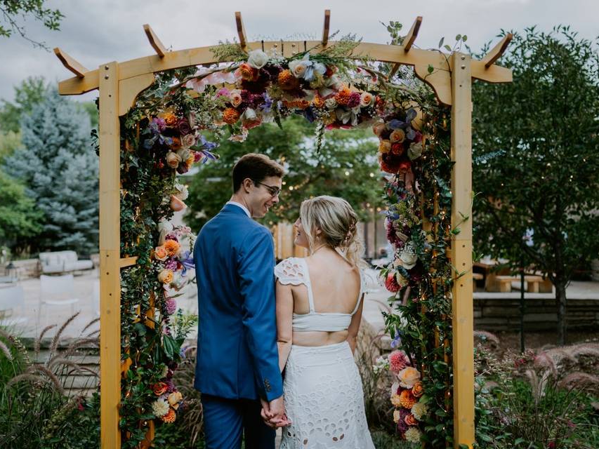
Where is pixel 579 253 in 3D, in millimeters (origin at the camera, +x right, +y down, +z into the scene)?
(3010, 313, 5094)

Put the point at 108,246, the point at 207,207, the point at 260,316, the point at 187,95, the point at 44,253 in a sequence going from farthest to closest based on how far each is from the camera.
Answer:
1. the point at 44,253
2. the point at 207,207
3. the point at 187,95
4. the point at 108,246
5. the point at 260,316

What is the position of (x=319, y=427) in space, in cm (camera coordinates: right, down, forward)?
(9, 96, 219)

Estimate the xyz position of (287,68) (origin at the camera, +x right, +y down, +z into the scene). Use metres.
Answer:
(-0.06, -0.83, 2.48)

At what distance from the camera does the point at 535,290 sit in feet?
30.0

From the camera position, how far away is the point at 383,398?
381 centimetres

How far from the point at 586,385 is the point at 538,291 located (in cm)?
590

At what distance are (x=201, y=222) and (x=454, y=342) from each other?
8.58 m

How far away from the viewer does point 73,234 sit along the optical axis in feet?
63.0

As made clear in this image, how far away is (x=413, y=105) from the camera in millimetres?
2783

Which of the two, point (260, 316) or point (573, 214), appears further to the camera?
point (573, 214)

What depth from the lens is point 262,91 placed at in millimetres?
2661

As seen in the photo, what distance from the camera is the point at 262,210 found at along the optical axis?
2398 millimetres

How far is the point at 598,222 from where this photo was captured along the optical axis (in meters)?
5.11

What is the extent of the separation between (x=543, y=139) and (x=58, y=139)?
19997 mm

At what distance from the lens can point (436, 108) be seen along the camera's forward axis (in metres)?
2.58

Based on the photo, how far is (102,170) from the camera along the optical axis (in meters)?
2.41

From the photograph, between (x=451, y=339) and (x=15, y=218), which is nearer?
(x=451, y=339)

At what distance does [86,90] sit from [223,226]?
1116mm

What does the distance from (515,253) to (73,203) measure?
1842 centimetres

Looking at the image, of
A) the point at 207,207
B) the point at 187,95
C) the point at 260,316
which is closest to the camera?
the point at 260,316

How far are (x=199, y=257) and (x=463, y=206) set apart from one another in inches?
54.4

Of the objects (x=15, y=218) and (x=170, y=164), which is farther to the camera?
(x=15, y=218)
